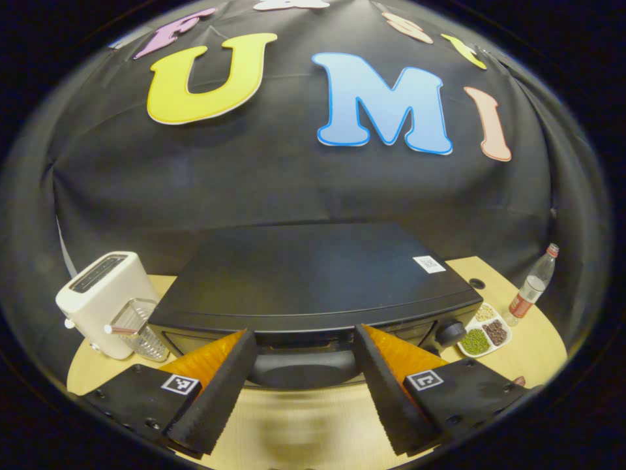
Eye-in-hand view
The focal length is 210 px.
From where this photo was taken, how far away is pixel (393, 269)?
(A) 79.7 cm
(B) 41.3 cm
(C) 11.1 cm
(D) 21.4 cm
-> D
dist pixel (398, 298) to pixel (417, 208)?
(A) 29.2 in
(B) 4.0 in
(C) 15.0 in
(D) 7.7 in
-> C
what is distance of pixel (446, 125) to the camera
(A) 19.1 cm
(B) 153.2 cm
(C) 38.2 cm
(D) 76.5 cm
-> C
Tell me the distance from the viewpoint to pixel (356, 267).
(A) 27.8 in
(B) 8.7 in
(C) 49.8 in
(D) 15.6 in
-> B
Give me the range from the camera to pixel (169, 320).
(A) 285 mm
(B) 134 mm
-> B
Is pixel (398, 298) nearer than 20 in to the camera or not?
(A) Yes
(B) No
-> A
